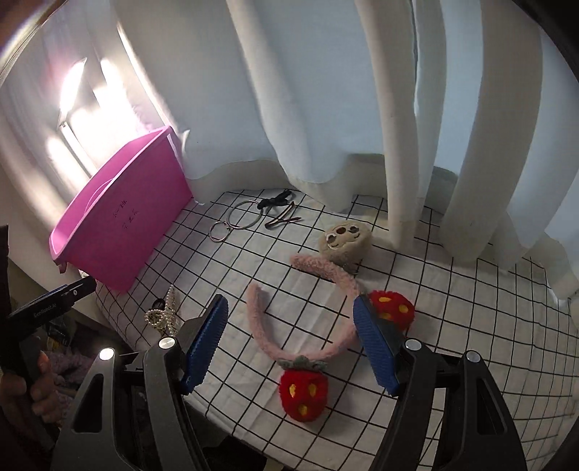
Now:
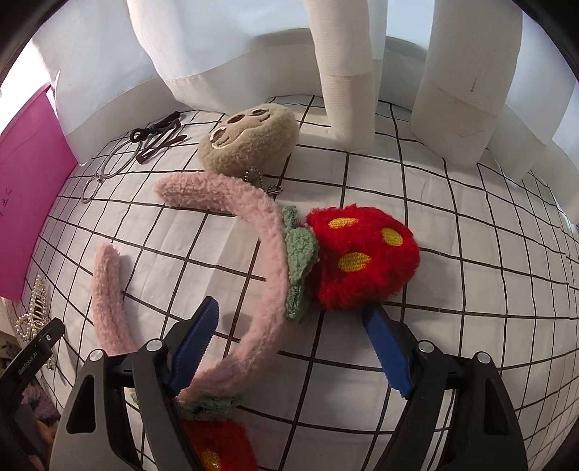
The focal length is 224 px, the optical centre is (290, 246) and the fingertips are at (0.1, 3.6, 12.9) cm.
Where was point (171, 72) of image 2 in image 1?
[295, 173]
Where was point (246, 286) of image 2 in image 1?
[337, 318]
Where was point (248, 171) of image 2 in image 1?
[345, 263]
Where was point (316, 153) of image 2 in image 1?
[379, 252]
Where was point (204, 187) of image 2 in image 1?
[323, 267]
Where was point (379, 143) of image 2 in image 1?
[415, 246]
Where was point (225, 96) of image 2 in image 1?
[328, 197]
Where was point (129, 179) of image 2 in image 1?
[259, 238]
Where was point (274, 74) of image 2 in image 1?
[359, 181]
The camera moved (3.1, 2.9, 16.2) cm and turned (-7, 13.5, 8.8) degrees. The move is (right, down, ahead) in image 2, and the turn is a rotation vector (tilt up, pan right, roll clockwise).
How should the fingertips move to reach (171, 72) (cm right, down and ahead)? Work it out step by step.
Same point in image 1: (295, 173)
Lens distortion: too large to triangulate
Estimated depth ≈ 15.2 cm
Right of the camera ≈ -12.2 cm
Down from the camera ≈ -17.9 cm
From the fingertips = (right, down, depth) − fingertips = (-12.2, -17.9, 15.2) − (0.1, 3.6, 12.9) = (-12.3, -21.5, 2.3) cm
Would closing now pinch that exact spot? no
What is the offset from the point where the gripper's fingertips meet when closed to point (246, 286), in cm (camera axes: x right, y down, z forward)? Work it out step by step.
Same point in image 1: (337, 318)
Lens distortion: too large to triangulate
Estimated depth ≈ 12.9 cm
Right of the camera = (x − centre x) × depth / focal length = (246 − 290) × 12.9 / 224 = -2.5 cm
Down from the camera = (y − centre y) × depth / focal length = (286 − 246) × 12.9 / 224 = 2.3 cm
From the fingertips = (right, down, depth) − fingertips = (-2.5, 2.3, 12.9) − (0.1, 3.6, 12.9) = (-2.6, -1.3, 0.0) cm
Would closing now pinch that exact spot? maybe
